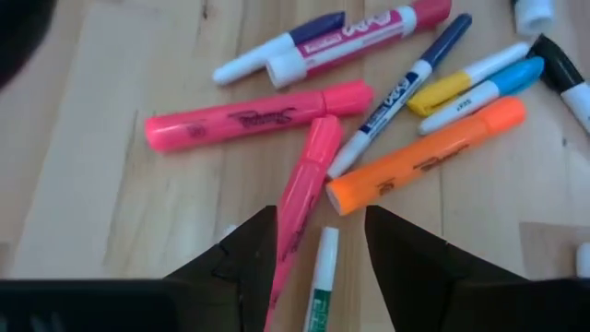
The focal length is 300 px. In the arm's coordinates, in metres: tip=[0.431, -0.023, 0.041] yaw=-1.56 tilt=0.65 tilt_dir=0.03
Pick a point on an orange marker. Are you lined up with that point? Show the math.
Orange marker: pixel (353, 190)
Where the gripper would land if lowered straight down: (318, 232)
Offset right in the picture ≈ 0.017 m
Offset up in the picture ≈ 0.020 m
Picture right, in the arm's axes = (cos(yaw), sin(yaw)) = (cos(-1.56), sin(-1.56)) = (0.011, -1.000)
Picture up, in the arm's axes = (-sin(yaw), cos(yaw)) = (1.000, 0.011)
Move = offset right × picture right + offset up × picture up = 0.017 × (0.011, -1.000) + 0.020 × (1.000, 0.011) = (0.020, -0.017) m
New position = tip + move = (0.431, -0.023) + (0.020, -0.017) = (0.451, -0.040) m
Length of the move = √(0.020² + (-0.017)²) = 0.026 m
Lined up (within 0.02 m)? 0.026 ≥ 0.02, so no
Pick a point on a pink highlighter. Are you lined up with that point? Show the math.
Pink highlighter: pixel (181, 130)
Where the gripper would land if lowered straight down: (318, 232)
Offset right in the picture ≈ -0.070 m
Offset up in the picture ≈ 0.050 m
Picture right, in the arm's axes = (cos(yaw), sin(yaw)) = (cos(-1.56), sin(-1.56)) = (0.011, -1.000)
Picture up, in the arm's axes = (-sin(yaw), cos(yaw)) = (1.000, 0.011)
Move = offset right × picture right + offset up × picture up = -0.070 × (0.011, -1.000) + 0.050 × (1.000, 0.011) = (0.049, 0.071) m
New position = tip + move = (0.431, -0.023) + (0.049, 0.071) = (0.480, 0.048) m
Length of the move = √(0.049² + 0.071²) = 0.086 m
Lined up (within 0.02 m)? 0.086 ≥ 0.02, so no
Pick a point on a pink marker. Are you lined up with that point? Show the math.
Pink marker: pixel (341, 45)
Where the gripper would land if lowered straight down: (318, 232)
Offset right in the picture ≈ 0.014 m
Offset up in the picture ≈ 0.103 m
Picture right, in the arm's axes = (cos(yaw), sin(yaw)) = (cos(-1.56), sin(-1.56)) = (0.011, -1.000)
Picture up, in the arm's axes = (-sin(yaw), cos(yaw)) = (1.000, 0.011)
Move = offset right × picture right + offset up × picture up = 0.014 × (0.011, -1.000) + 0.103 × (1.000, 0.011) = (0.103, -0.013) m
New position = tip + move = (0.431, -0.023) + (0.103, -0.013) = (0.534, -0.036) m
Length of the move = √(0.103² + (-0.013)²) = 0.104 m
Lined up (within 0.02 m)? 0.104 ≥ 0.02, so no
